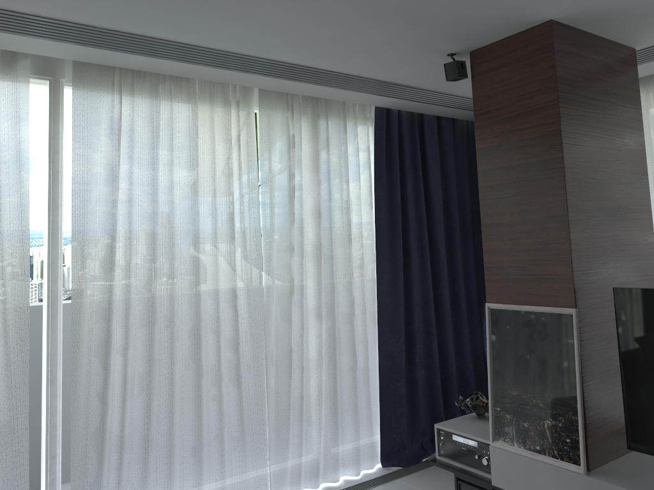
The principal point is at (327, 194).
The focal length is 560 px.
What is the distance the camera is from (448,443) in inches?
123

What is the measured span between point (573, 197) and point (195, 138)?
207cm

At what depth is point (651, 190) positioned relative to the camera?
12.0ft

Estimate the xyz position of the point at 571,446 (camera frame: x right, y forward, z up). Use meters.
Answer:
(1.08, 2.49, -1.11)

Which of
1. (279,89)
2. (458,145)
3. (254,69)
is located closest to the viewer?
(254,69)

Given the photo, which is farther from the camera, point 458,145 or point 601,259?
point 458,145

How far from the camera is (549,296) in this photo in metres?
2.63

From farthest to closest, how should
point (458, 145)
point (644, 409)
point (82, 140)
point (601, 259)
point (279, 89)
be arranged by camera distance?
point (458, 145) > point (279, 89) > point (82, 140) > point (601, 259) > point (644, 409)

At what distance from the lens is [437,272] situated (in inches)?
172

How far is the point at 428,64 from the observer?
10.7 ft

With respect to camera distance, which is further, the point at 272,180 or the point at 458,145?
the point at 458,145

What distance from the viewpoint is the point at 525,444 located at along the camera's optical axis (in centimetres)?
267

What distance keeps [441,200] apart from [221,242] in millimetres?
1870

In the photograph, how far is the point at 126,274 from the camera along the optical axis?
3.04 meters

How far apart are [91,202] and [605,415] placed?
2724 millimetres

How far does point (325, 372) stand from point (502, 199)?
171 centimetres

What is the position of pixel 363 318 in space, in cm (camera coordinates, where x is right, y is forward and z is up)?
(26, 394, -86)

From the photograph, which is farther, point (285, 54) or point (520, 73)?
point (285, 54)

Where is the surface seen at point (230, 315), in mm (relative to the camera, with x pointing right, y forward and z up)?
(-576, 3360, -720)

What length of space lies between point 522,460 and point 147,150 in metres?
2.50

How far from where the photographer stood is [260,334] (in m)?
3.47

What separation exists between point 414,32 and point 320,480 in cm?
281

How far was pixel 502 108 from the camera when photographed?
288 centimetres
